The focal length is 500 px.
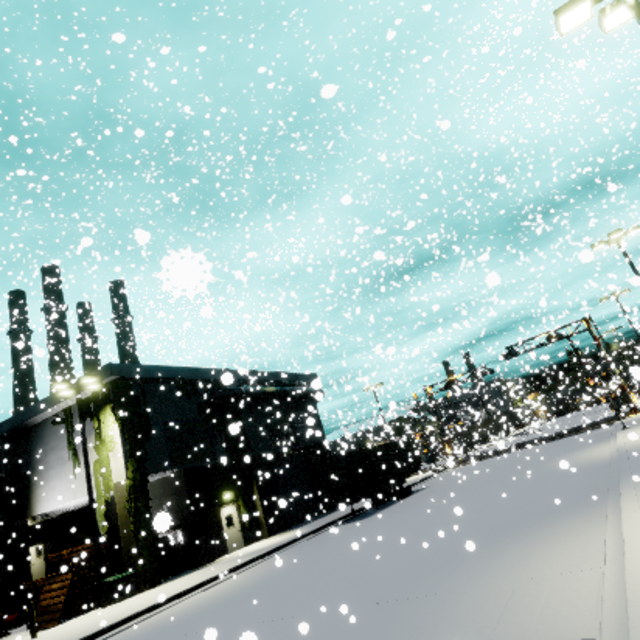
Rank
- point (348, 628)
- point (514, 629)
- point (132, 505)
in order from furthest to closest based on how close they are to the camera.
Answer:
point (132, 505)
point (348, 628)
point (514, 629)

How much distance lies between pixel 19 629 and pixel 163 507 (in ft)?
27.4

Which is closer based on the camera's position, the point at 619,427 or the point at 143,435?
the point at 143,435

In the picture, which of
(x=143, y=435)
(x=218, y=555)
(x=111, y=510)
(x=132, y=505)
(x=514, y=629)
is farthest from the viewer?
(x=111, y=510)

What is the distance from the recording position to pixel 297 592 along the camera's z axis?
14580 mm

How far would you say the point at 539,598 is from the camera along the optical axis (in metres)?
8.66

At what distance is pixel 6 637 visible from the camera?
22.4 m

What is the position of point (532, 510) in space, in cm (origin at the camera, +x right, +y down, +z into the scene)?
(647, 587, 1668)

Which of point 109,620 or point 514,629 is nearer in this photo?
point 514,629

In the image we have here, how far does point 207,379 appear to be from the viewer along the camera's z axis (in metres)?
31.5

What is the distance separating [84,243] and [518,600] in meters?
8.72

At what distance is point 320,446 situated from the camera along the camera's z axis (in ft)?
137

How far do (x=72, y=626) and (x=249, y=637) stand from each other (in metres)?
19.2

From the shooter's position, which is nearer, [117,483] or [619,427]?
[117,483]

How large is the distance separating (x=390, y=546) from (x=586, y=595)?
33.5 feet

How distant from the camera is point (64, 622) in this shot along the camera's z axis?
21945 mm

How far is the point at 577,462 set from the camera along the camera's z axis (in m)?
26.0

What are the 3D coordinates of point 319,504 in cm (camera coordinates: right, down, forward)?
(-37, 1378, 3890)

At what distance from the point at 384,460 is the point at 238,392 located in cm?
1065

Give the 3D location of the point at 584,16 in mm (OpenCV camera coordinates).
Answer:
(5616, -6547, 10726)

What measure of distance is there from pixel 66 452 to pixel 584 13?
29540 millimetres

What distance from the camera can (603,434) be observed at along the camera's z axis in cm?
3842

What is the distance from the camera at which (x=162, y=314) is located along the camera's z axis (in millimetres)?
15764
